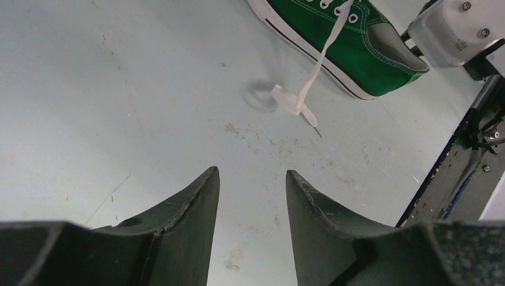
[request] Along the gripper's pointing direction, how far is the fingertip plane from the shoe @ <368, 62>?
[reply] 7.0 in from the fingertips.
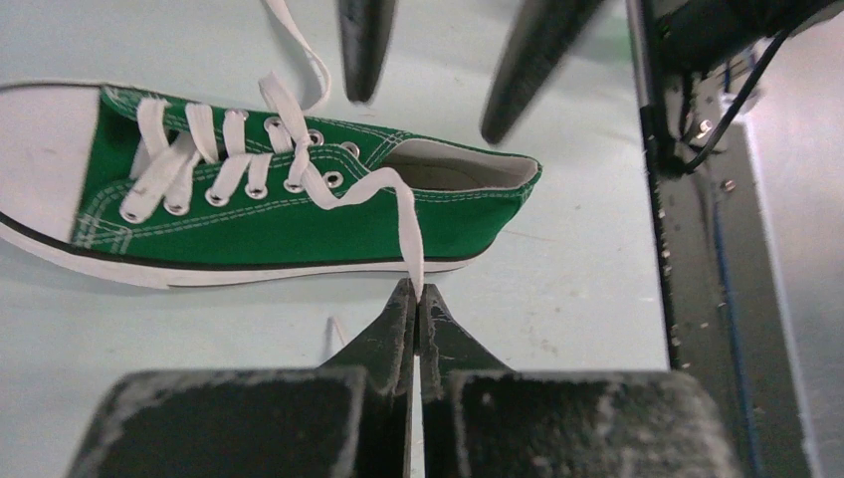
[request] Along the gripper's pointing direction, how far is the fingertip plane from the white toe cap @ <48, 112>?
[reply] 2.9 in from the fingertips.
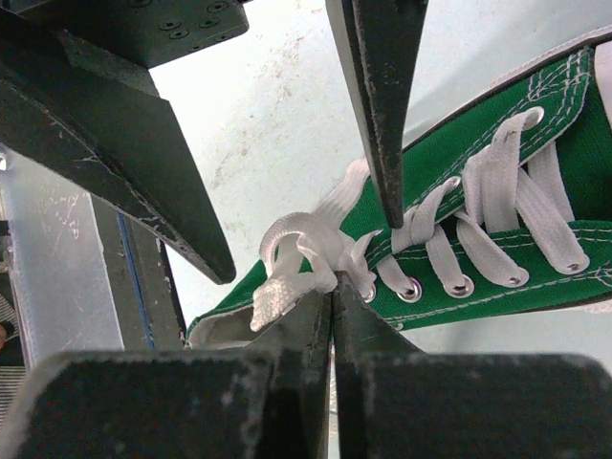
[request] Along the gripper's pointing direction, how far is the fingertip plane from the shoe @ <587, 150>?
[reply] 0.6 in from the fingertips.
